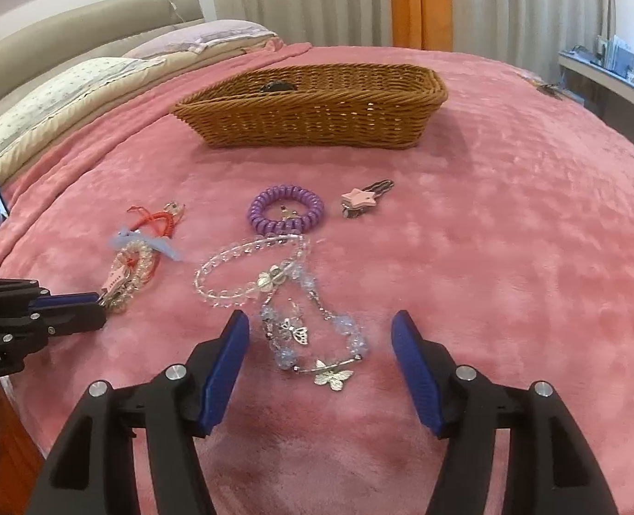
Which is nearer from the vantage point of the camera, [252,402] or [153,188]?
[252,402]

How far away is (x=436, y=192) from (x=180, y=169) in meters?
0.251

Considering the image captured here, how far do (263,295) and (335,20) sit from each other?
2152 millimetres

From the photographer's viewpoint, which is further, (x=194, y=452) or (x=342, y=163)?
(x=342, y=163)

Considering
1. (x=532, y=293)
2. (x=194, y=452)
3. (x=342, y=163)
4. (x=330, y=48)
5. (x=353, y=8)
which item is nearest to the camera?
(x=194, y=452)

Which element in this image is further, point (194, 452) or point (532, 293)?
point (532, 293)

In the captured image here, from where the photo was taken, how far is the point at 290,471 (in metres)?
0.084

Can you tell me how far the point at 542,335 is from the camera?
10.5 centimetres

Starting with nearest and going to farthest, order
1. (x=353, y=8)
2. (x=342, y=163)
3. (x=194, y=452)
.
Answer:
1. (x=194, y=452)
2. (x=342, y=163)
3. (x=353, y=8)

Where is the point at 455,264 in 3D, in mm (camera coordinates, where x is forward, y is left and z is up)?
(145, -76, -4)

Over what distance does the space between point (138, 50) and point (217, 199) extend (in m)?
1.182

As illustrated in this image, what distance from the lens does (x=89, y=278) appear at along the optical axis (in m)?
0.166

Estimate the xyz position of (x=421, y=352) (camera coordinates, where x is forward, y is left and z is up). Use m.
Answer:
(0.088, -0.035, -0.032)

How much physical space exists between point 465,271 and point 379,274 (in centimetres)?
4.9

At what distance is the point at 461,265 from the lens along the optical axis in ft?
0.471

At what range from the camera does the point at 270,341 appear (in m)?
0.125

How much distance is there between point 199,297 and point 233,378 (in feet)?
0.223

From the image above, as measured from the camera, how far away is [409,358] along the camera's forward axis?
3.71 inches

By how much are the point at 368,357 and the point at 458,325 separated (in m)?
0.046

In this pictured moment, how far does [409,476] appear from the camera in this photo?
0.078m

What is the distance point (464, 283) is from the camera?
135mm

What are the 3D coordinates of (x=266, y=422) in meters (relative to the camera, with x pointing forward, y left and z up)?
(0.099, 0.020, -0.066)

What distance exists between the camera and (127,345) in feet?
0.414
